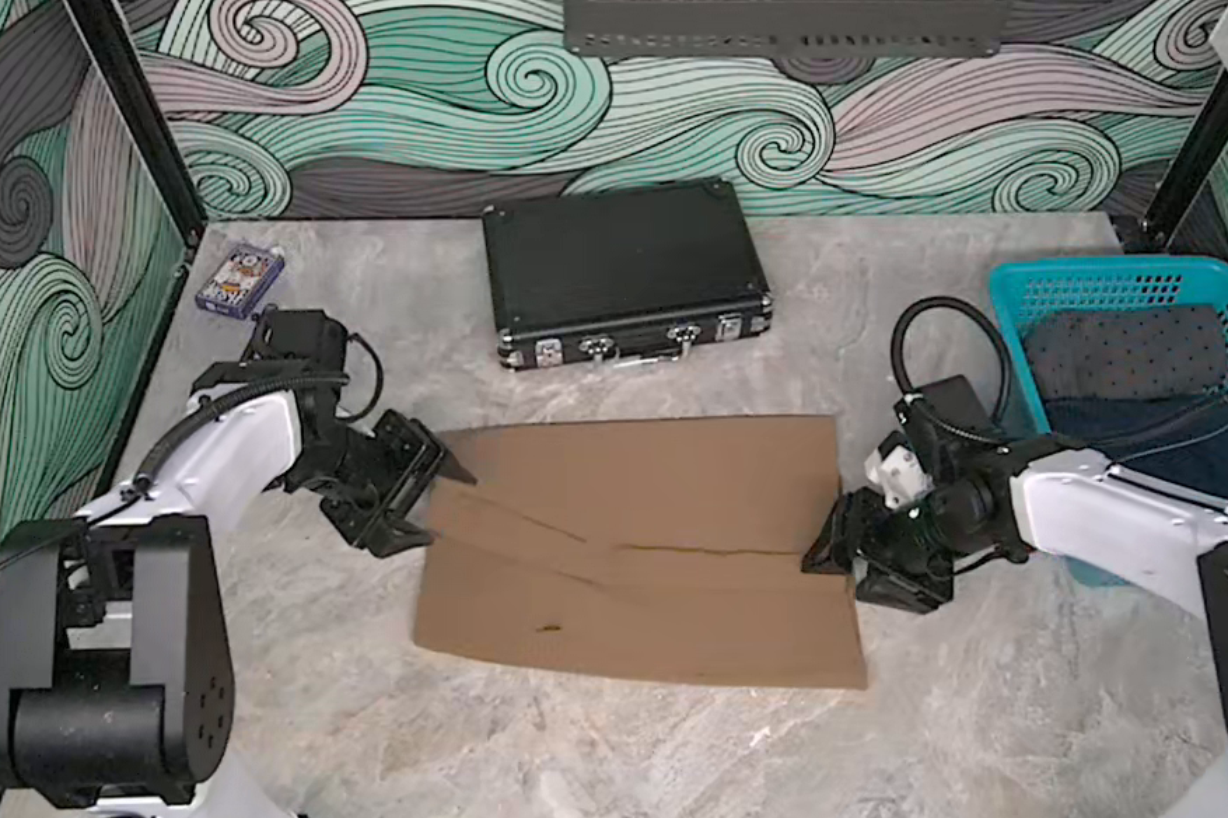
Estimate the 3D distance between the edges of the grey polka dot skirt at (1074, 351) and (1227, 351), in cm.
15.1
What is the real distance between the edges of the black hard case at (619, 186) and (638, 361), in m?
0.23
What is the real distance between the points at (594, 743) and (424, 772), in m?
0.14
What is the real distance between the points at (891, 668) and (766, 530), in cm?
15.8
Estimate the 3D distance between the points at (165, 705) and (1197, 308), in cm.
100.2
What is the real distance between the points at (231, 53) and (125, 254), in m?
0.25
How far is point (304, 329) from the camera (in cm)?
77.5
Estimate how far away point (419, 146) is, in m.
1.22
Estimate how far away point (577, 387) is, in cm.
109.1
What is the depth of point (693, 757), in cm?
84.2
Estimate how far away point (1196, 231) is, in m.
1.22
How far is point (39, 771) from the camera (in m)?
0.46
